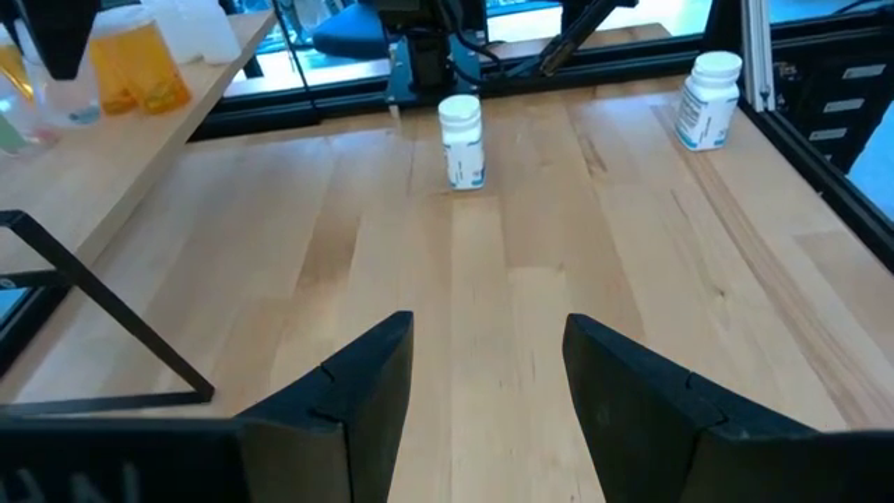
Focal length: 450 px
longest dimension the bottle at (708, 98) 9.2 centimetres.
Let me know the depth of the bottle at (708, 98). 42.6 centimetres.
